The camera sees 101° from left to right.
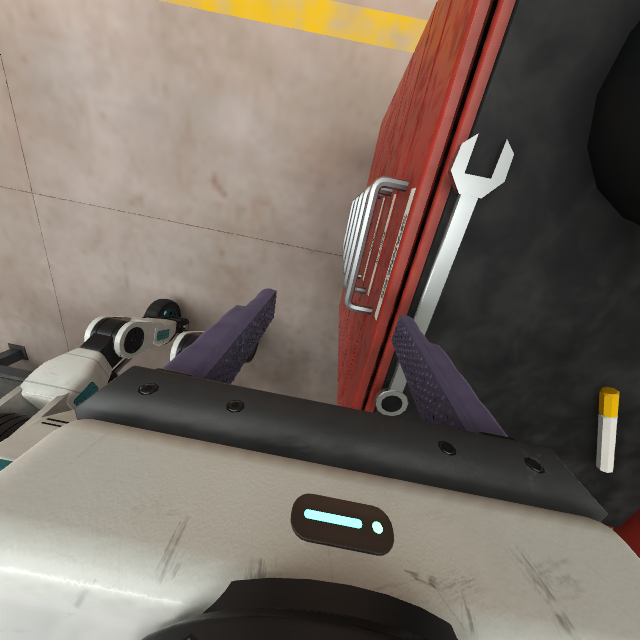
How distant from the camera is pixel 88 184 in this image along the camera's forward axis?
1.06 m

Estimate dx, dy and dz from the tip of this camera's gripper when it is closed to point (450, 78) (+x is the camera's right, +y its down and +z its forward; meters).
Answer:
(0.101, -0.206, 0.016)

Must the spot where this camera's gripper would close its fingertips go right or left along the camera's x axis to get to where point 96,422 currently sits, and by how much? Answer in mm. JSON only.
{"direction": "left", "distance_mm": 63}

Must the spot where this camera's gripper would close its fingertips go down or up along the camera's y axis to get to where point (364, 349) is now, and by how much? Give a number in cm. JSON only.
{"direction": "down", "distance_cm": 4.4}

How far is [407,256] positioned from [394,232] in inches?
2.20

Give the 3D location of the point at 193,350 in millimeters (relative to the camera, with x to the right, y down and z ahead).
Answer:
(-53, 13, 109)

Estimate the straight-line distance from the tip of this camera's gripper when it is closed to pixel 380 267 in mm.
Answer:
186

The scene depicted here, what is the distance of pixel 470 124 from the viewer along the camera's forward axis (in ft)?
0.73

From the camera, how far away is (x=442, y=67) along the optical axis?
25.6 cm

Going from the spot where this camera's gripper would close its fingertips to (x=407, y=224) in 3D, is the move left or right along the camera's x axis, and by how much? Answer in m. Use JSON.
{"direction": "right", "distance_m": 0.079}

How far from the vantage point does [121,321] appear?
0.81 meters

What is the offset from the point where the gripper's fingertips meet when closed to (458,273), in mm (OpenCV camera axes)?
(131, -45, 60)

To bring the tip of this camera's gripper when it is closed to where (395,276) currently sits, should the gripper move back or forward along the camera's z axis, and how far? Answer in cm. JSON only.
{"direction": "forward", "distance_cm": 8.2}

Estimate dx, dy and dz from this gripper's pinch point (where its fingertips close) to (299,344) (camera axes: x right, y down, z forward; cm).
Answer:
(-11.3, 12.4, 106.9)

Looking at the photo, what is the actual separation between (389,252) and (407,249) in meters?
0.05

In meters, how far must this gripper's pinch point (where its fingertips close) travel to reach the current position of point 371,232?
0.38

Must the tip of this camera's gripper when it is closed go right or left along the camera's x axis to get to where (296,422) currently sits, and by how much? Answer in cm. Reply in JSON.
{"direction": "left", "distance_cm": 1.8}

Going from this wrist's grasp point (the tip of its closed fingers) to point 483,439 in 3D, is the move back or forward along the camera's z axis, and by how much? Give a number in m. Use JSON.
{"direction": "back", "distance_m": 0.132}

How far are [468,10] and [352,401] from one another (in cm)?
41.0

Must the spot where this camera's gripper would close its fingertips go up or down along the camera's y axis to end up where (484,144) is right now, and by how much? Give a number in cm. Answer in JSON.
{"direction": "up", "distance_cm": 14.8}
